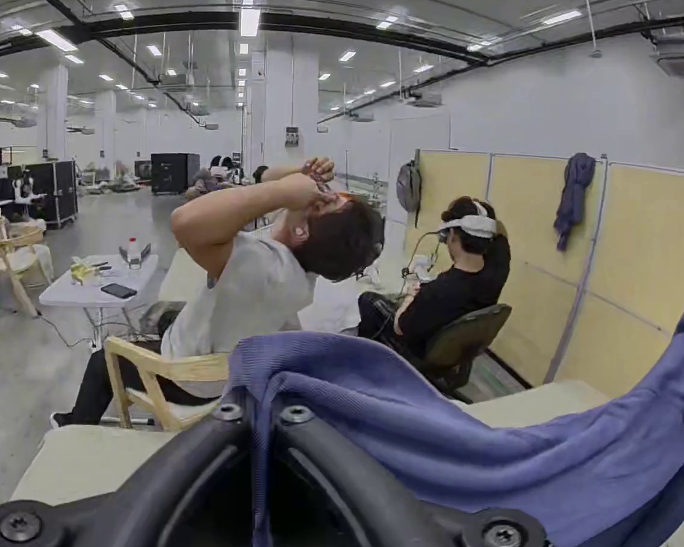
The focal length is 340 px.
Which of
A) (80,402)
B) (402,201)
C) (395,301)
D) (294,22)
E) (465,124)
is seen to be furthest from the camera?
(465,124)

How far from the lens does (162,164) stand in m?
7.294

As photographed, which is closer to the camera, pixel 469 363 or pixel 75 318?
pixel 469 363

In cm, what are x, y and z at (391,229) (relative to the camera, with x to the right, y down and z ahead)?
(55.6, -47.5, 376.9)

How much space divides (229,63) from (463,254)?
25.563 feet

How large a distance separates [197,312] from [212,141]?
8008 mm

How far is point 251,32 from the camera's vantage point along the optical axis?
4.366 metres

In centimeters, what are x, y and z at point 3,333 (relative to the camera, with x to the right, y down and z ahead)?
(-244.0, 54.0, 165.2)

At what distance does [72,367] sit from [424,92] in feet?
34.454

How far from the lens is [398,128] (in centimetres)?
349.5

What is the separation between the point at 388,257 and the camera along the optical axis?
2.774m

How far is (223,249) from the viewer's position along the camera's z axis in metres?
0.681

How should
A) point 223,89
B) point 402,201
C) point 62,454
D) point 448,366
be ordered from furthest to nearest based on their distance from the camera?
point 223,89
point 402,201
point 448,366
point 62,454

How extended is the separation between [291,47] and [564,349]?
624.3cm

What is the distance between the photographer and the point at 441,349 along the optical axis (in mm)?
1412

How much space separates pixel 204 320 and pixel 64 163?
20.576 ft

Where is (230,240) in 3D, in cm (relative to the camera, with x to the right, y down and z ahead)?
(-23.1, -6.8, 68.1)

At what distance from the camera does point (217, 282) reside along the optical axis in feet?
2.449

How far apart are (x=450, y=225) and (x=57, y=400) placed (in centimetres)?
212.2

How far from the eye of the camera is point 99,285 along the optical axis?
3.871 ft

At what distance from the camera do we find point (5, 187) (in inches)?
140.62

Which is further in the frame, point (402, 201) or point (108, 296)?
point (402, 201)

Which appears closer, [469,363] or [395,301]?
[469,363]
